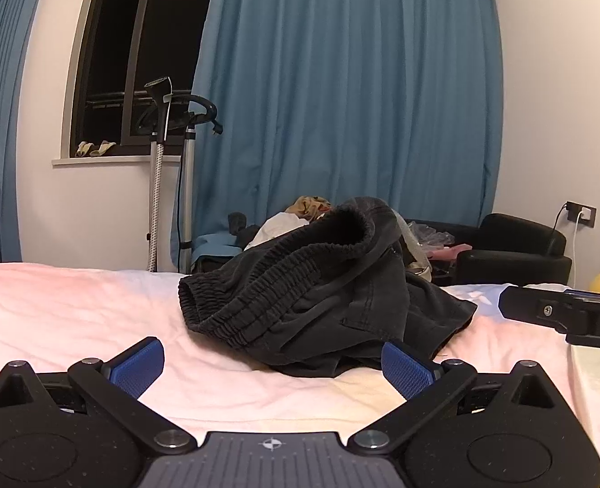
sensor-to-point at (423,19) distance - 1.43m
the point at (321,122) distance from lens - 1.51m
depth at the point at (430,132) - 1.61m
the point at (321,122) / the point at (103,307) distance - 1.34m
